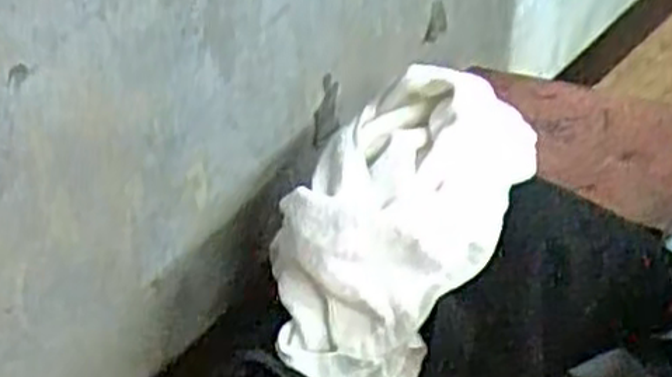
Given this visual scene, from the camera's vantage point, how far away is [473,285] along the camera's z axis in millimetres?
651

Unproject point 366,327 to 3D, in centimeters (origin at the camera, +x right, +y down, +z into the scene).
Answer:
(2.1, 9.5, 66.0)

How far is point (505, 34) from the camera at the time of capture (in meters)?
1.043

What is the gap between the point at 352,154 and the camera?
69.4 cm

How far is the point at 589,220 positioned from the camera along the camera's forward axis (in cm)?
70.2

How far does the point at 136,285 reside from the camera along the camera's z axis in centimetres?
72.9

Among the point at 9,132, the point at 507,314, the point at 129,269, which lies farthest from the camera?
the point at 129,269

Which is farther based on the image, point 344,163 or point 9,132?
point 344,163

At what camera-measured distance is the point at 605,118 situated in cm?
87.2

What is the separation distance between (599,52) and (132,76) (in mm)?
996

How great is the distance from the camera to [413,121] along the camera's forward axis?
689 millimetres

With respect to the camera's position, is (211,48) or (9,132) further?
(211,48)

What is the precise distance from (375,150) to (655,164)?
257 mm

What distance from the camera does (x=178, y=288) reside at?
766 millimetres

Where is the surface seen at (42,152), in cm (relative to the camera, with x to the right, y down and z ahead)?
(-18.1, -2.3, 59.2)

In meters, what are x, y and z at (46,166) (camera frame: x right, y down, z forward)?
(-0.181, -0.014, 0.601)

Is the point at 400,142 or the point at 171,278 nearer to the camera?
the point at 400,142

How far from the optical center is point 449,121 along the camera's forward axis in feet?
2.185

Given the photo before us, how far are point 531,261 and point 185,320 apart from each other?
28.5cm

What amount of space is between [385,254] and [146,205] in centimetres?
18.6

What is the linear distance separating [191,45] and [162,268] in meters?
0.178

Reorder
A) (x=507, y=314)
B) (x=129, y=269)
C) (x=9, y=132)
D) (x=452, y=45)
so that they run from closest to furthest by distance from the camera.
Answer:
1. (x=9, y=132)
2. (x=507, y=314)
3. (x=129, y=269)
4. (x=452, y=45)

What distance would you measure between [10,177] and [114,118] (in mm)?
84
